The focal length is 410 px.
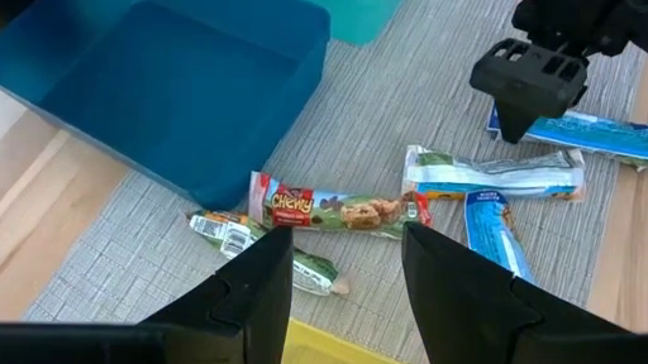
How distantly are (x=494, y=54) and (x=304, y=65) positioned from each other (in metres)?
0.133

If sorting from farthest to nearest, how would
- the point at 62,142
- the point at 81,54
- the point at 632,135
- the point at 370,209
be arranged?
1. the point at 81,54
2. the point at 62,142
3. the point at 632,135
4. the point at 370,209

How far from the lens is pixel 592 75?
38.0 centimetres

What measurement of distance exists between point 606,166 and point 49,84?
1.664ft

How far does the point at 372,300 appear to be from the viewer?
0.987 feet

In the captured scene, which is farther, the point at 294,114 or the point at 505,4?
the point at 505,4

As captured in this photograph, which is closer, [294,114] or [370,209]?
[370,209]

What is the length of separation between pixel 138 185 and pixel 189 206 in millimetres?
52

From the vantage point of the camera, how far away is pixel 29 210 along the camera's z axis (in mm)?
334

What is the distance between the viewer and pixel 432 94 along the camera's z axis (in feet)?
1.232

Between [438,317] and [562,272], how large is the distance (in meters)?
0.271

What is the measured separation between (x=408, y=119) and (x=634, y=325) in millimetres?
217

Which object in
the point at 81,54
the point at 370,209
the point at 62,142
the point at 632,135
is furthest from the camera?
the point at 81,54

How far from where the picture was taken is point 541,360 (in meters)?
0.054

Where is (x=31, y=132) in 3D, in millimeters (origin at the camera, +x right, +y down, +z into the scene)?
(-278, -47, 367)

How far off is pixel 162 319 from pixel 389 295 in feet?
0.852

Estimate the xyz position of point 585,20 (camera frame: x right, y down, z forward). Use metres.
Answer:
(0.157, -0.097, 0.252)

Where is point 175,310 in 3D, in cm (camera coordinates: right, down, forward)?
(-2.3, 2.0, 6.2)

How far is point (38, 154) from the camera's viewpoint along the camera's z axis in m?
0.356

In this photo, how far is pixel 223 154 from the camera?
35.2 centimetres

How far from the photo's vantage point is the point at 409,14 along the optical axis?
16.41 inches

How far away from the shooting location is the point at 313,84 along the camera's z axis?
35.8cm

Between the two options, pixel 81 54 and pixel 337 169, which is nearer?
pixel 337 169
